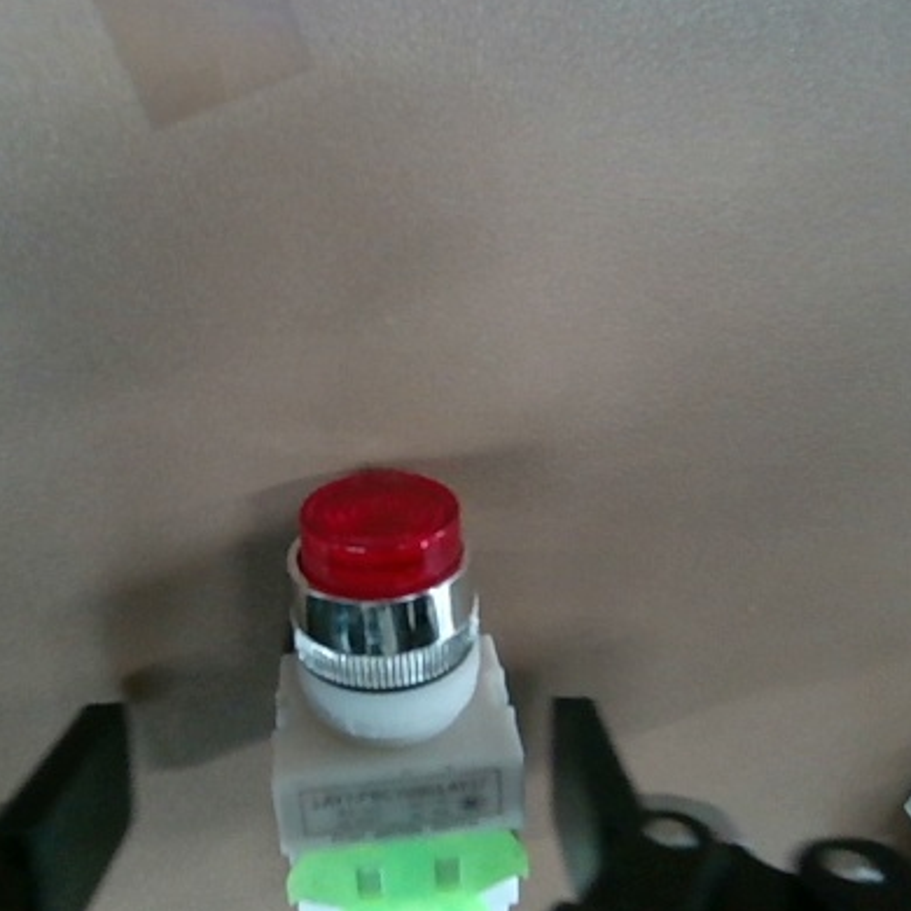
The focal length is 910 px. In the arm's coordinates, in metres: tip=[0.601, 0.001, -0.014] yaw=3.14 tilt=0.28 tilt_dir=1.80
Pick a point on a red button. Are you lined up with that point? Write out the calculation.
Red button: pixel (381, 725)
Spot straight below the gripper: (343, 735)
Error right in the image ~ 0.006 m
Error up in the image ~ 0.023 m
Image right, in the arm's axes = (cos(yaw), sin(yaw)) = (cos(3.14), sin(3.14)) = (-1.000, 0.002)
Image up, in the arm's axes = (-sin(yaw), cos(yaw)) = (-0.002, -1.000)
Move = error right * image right + error up * image up = 0.006 * (-1.000, 0.002) + 0.023 * (-0.002, -1.000) = (-0.006, -0.023) m
New position = tip + move = (0.601, 0.001) + (-0.006, -0.023) = (0.595, -0.022) m
Distance to move = sqrt((-0.006)**2 + (-0.023)**2) = 0.024 m
Lined up (within 0.02 m)? 0.024 >= 0.02, so no
